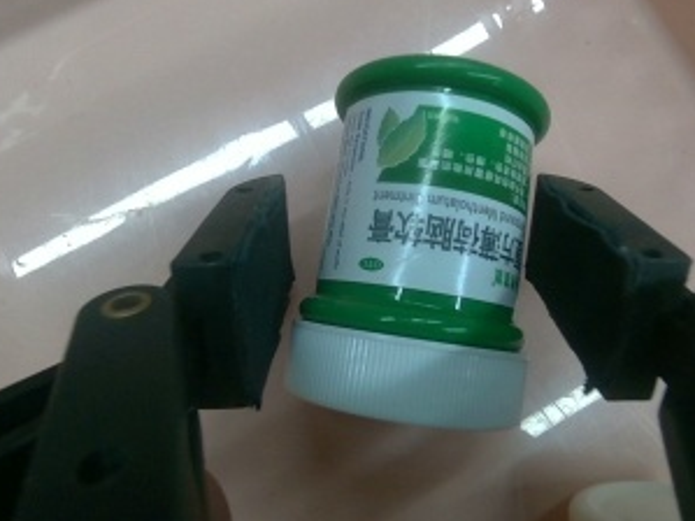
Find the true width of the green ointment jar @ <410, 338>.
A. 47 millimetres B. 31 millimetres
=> B. 31 millimetres
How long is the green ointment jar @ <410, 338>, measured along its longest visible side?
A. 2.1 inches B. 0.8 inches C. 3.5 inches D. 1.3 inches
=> A. 2.1 inches
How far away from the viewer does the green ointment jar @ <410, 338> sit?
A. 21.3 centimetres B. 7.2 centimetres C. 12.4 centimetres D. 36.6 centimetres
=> B. 7.2 centimetres
